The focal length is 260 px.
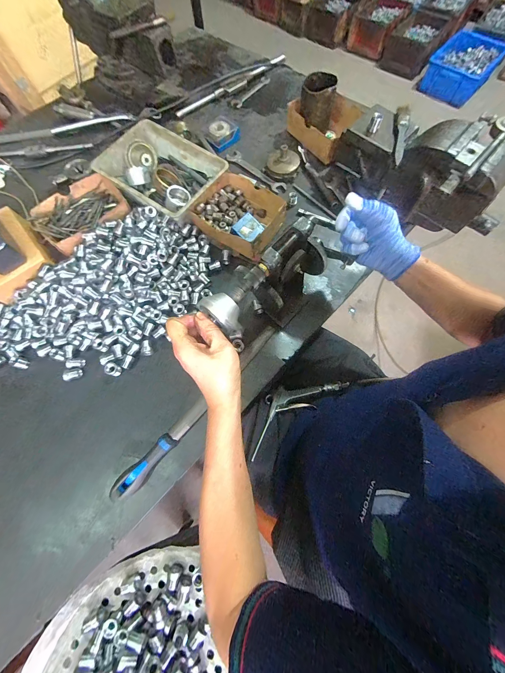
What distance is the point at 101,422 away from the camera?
43.9 centimetres

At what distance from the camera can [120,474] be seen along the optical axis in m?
0.399

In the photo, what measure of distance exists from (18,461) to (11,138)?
807 millimetres

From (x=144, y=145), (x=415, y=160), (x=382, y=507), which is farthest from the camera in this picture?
(x=144, y=145)

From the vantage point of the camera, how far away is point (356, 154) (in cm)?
52.6

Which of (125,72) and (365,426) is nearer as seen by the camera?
(365,426)

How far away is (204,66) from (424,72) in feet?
5.925

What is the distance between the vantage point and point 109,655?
1.175 ft

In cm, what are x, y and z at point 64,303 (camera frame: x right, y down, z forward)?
(-34.0, -6.0, 46.6)

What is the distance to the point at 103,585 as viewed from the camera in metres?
0.398

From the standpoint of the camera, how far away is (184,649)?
35.9cm

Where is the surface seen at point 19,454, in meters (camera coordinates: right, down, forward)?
(-0.391, 0.198, 0.432)

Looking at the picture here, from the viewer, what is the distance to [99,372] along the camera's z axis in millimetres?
456

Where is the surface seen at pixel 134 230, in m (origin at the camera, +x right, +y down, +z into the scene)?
(-0.237, -0.213, 0.516)

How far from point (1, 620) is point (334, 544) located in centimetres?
46.6

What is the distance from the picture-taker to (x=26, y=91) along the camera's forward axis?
1392 millimetres

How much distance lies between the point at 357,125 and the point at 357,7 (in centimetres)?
224.8

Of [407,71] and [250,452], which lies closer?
[250,452]

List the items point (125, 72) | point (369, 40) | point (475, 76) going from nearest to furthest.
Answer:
point (125, 72) → point (475, 76) → point (369, 40)

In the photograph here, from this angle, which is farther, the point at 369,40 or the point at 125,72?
the point at 369,40

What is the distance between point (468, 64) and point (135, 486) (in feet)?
8.722

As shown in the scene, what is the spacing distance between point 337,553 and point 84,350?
0.510 meters

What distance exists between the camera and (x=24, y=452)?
0.434m
